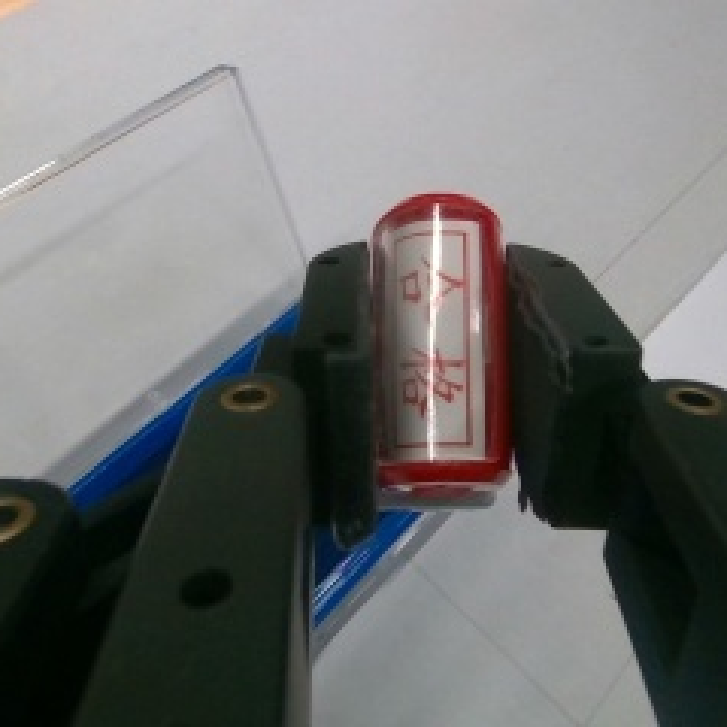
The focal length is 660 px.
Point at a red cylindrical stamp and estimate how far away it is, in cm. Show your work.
Pixel: (437, 234)
Opposite edges: (435, 194), (445, 494)
Apparent size = sqrt((445 - 435)**2 + (494 - 194)**2) = 300 px
Actual size ~ 4.8 cm
Depth = focal length * actual size / apparent size = 660 * 4.8 / 300 = 10.6 cm
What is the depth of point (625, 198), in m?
0.295
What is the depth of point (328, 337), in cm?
8.6
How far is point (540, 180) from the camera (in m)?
0.296
